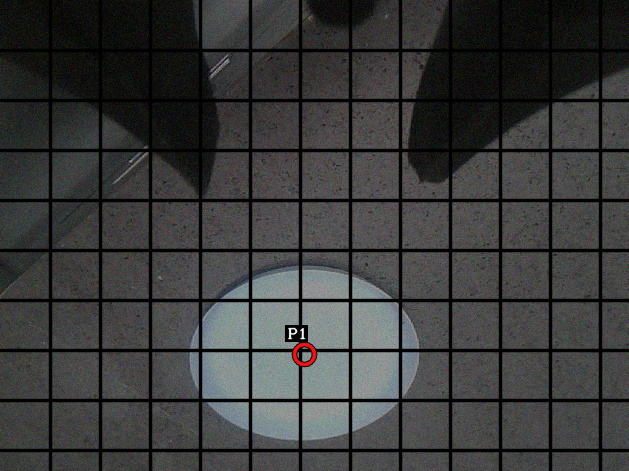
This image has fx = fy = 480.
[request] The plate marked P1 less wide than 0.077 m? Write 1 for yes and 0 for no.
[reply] 0
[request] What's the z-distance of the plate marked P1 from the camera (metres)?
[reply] 0.405 m
